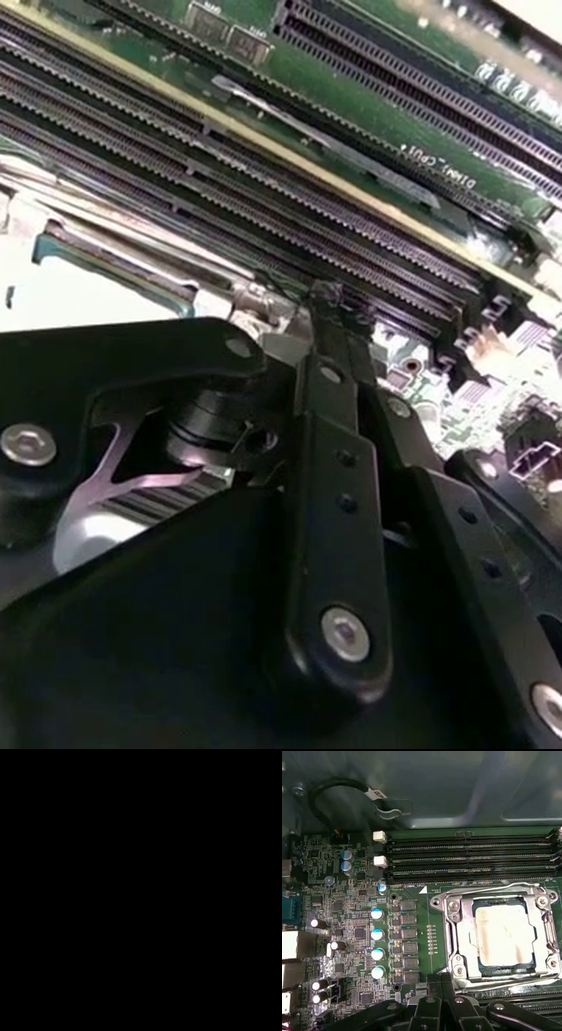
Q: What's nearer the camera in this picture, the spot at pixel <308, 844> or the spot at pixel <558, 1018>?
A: the spot at pixel <558, 1018>
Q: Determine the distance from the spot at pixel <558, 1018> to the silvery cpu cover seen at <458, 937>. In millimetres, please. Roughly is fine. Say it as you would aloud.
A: ninety millimetres
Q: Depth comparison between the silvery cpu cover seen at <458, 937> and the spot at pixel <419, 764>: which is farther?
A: the silvery cpu cover seen at <458, 937>
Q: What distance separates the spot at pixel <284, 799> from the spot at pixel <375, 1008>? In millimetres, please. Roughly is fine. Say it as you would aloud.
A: one hundred twenty-three millimetres
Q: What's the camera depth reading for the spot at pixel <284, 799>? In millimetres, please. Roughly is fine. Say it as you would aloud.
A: one hundred thirty-three millimetres
